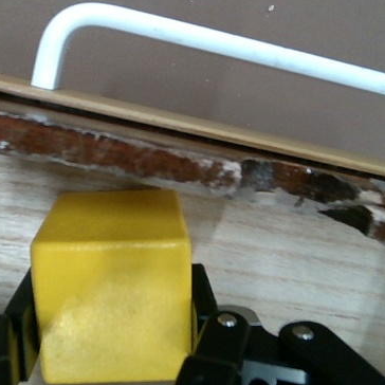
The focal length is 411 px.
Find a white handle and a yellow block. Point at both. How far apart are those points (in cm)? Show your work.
White handle: at (259, 52), depth ≈ 13.1 cm
Yellow block: at (112, 296), depth ≈ 12.7 cm
Gap in the image plane ≈ 9.0 cm
Depth gap = 13.1 − 12.7 = 0.4 cm
Distance = √(gap in the image plane² + depth gap²) = √(9.0² + 0.4²) = 9.0 cm
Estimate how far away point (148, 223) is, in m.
0.137
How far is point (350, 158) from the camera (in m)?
0.134
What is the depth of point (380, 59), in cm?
28.3
